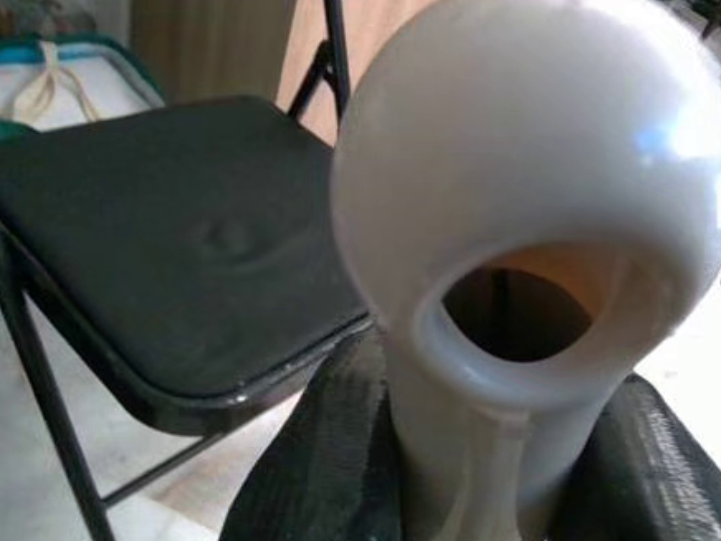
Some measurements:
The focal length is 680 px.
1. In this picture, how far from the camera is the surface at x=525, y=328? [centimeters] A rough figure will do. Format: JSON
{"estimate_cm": 7}
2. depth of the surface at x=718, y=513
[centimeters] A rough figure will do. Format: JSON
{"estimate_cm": 6}
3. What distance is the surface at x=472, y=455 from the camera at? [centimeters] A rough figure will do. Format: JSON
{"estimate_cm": 6}
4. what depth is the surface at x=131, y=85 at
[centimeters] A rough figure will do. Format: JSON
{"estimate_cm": 106}
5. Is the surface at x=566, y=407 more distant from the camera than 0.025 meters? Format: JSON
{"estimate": true}
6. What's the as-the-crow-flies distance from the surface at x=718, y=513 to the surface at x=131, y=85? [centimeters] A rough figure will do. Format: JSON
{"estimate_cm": 112}
